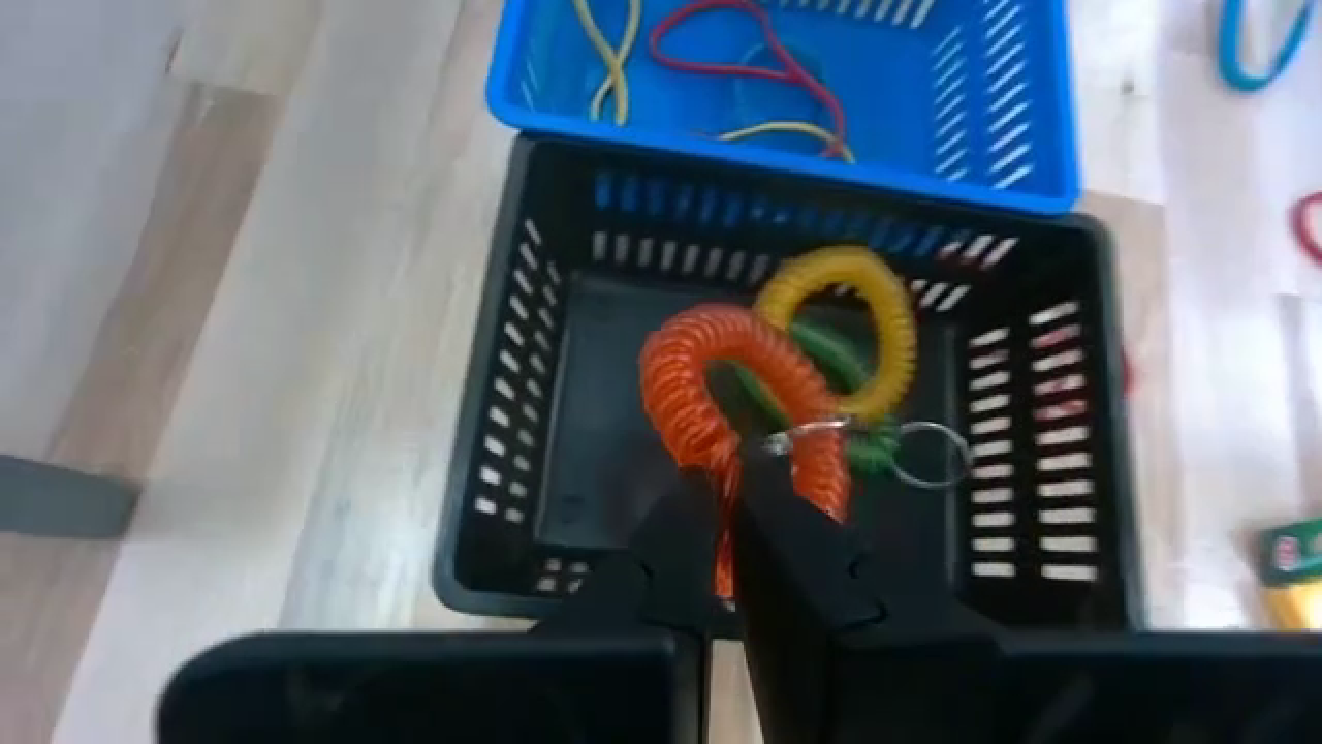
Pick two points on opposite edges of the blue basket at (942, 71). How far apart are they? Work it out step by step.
Real size ≈ 15.1 cm
Opposite edges: (492, 107), (1071, 107)
Apparent size = 1071 - 492 = 579 px
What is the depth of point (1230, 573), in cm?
21.2
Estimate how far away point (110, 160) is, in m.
0.20
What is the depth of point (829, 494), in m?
0.12
